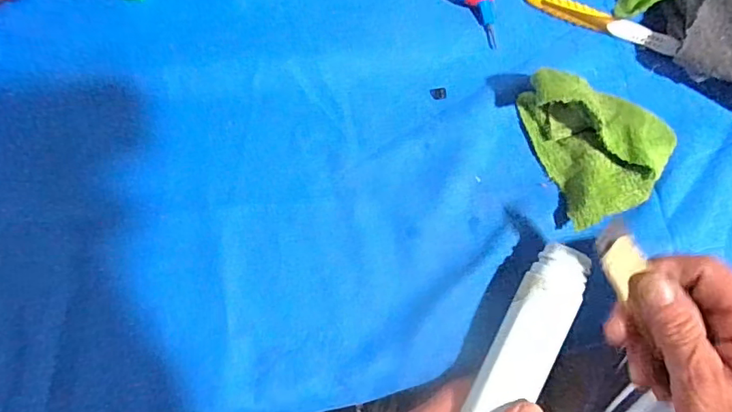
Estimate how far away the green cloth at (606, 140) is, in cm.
33.2
